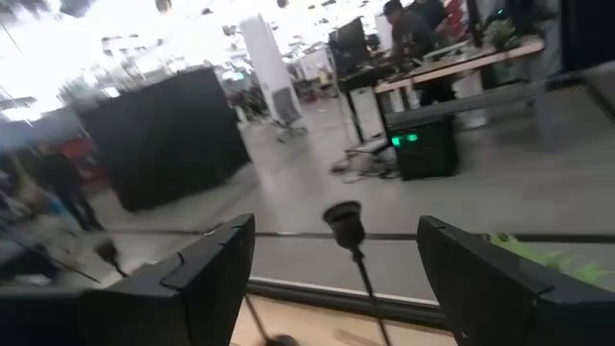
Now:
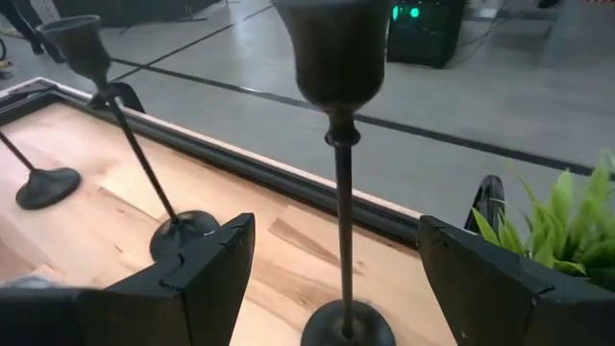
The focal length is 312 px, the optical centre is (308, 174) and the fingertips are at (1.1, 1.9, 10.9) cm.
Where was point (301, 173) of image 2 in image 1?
[351, 291]
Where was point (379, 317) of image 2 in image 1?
out of view
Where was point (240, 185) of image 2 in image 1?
[309, 311]
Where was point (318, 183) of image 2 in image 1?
[366, 296]
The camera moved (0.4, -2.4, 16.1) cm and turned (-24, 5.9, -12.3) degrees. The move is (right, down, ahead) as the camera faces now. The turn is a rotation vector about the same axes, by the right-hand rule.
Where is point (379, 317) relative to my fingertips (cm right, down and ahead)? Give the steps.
Same point in image 1: out of view, so can't triangulate
Estimated depth ≈ 22.1 cm
Right of the camera = (x - centre x) × depth / focal length = (379 - 308) × 22.1 / 312 = 5.0 cm
Down from the camera = (y - centre y) × depth / focal length = (317 - 174) × 22.1 / 312 = 10.1 cm
Offset = (right, down, depth) - fingertips = (5.0, 10.1, 22.1) - (1.1, 1.9, 10.9) = (3.9, 8.2, 11.2) cm
Between the fingers? no
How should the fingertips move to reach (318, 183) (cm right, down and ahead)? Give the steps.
Same point in image 1: (366, 296)
Lens distortion: small
Corrected for the turn = (366, 296) rotated by (24, -5.9, 12.3) degrees = (319, 165)
Disparity in y = 165 - 183 = -18 px
Pixels from centre = 165 - 174 = -9 px
Depth = (focal length × move down - pixels from centre × move ahead) / disparity = (312 × (-2.4) - (-9) × 16.1) / (-18) = (-748.8 - (-144.9)) / (-18) = -603.9 / (-18) = 33.5 cm
Right of the camera = (x - centre x) × depth / focal length = (318 - 308) × 33.5 / 312 = 1.1 cm
Down from the camera = (y - centre y) × depth / focal length = (183 - 174) × 33.5 / 312 = 1.0 cm
Offset = (right, down, depth) - fingertips = (1.1, 1.0, 33.5) - (1.1, 1.9, 10.9) = (0.0, -0.9, 22.6) cm
Between the fingers? no
